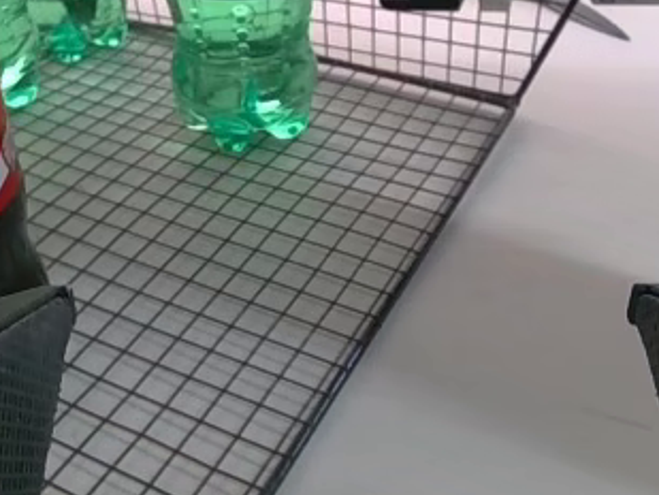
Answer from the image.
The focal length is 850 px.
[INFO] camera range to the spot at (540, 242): 32 centimeters
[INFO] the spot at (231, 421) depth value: 25 centimeters
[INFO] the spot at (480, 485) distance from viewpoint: 24 centimeters
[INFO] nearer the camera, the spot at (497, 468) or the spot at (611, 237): The spot at (497, 468)
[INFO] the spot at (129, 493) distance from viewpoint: 23 centimeters
